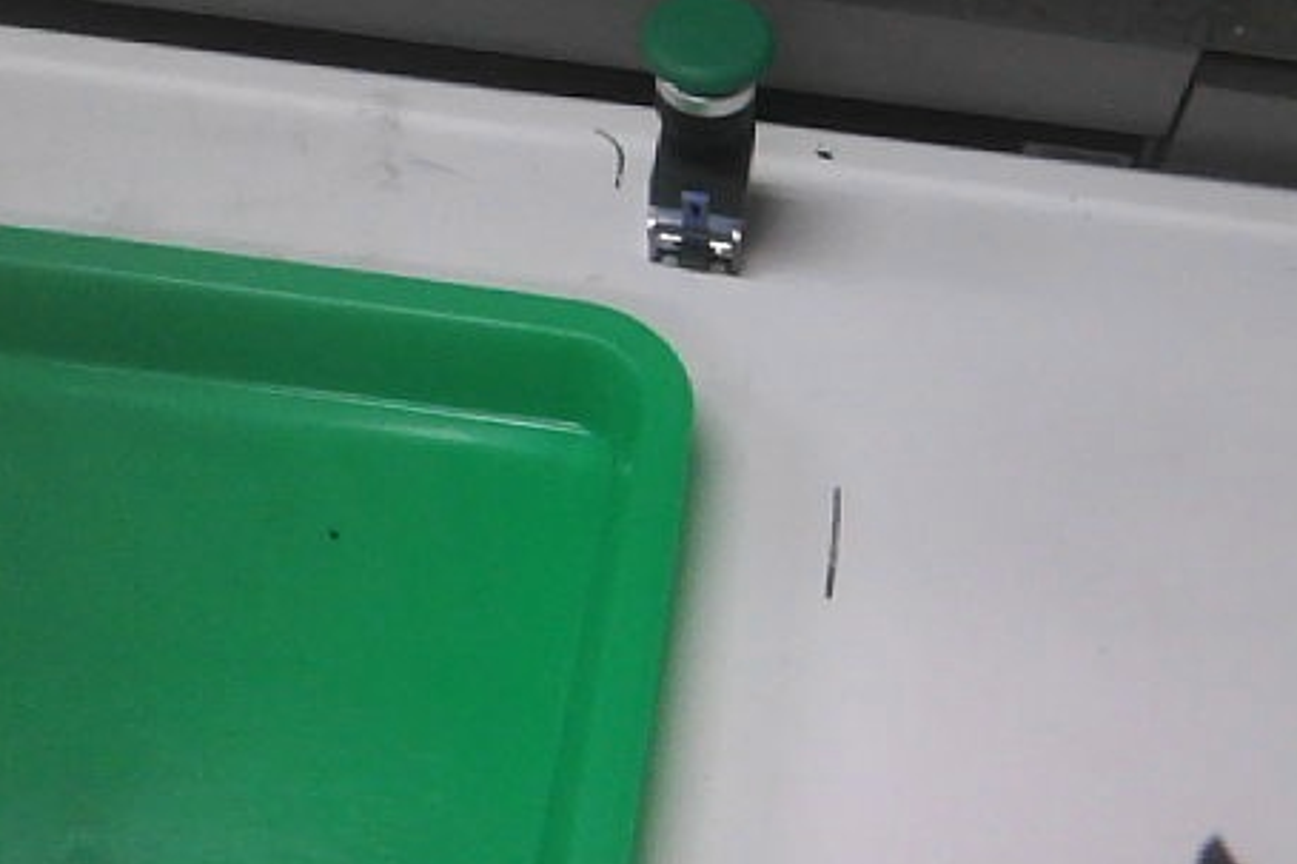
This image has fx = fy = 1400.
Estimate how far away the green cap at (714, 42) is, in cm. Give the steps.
True size ≈ 3.6 cm
Edge pixels: (642, 42), (773, 42)
Apparent size = 773 − 642 = 131 px
Distance = focal length × true size ÷ apparent size = 1400 × 3.6 ÷ 131 = 38.5 cm
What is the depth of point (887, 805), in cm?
36.3
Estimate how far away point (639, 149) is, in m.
0.47
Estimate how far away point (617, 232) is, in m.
0.45
